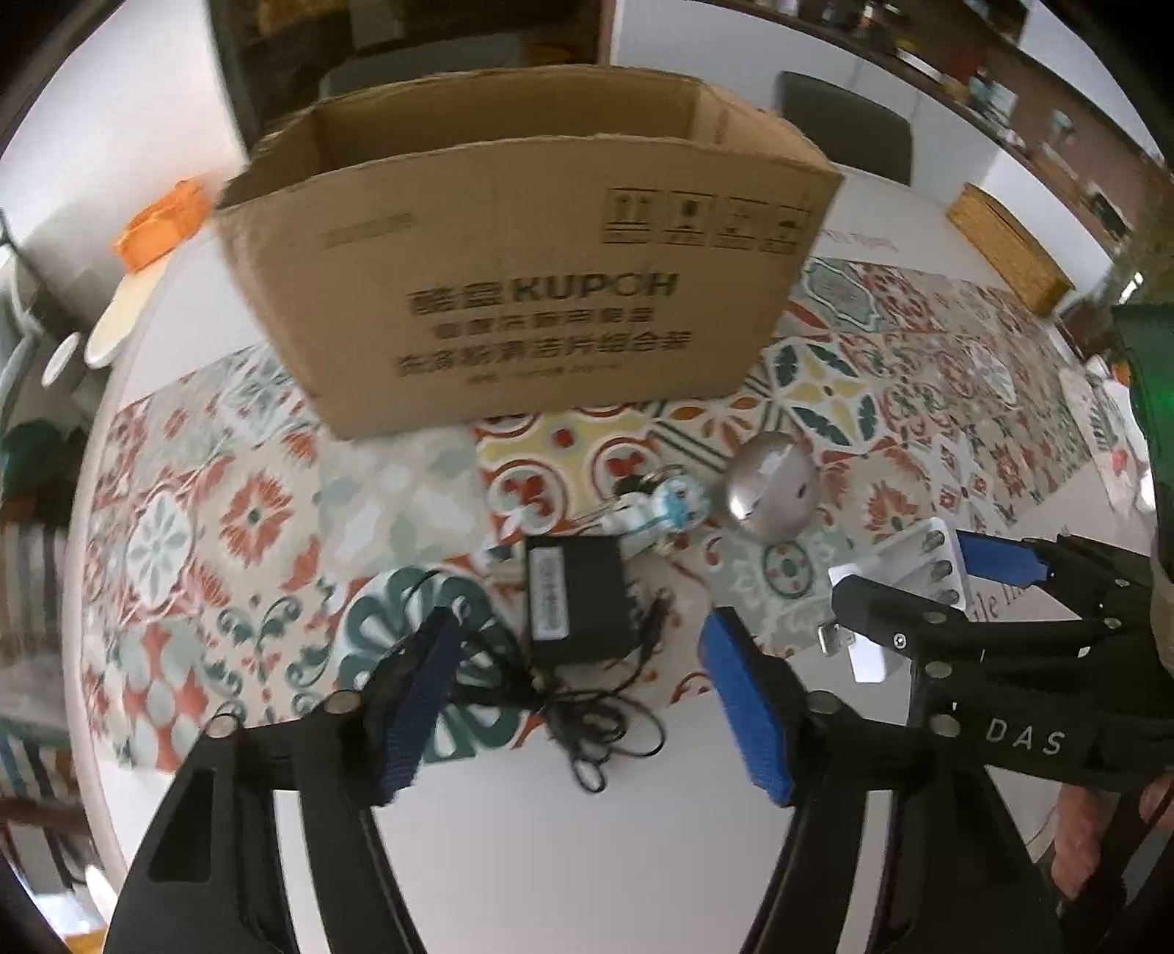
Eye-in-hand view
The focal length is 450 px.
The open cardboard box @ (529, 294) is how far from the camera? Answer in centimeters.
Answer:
around 15.8 cm
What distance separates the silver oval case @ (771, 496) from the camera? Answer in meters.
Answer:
around 0.198 m
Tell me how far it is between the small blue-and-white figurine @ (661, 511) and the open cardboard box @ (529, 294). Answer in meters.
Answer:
around 0.107 m
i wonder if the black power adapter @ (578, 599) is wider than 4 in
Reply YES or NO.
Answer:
NO
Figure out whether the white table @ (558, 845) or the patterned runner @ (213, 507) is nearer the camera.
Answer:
the white table
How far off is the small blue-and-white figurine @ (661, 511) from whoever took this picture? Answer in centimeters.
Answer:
around 19.8 cm
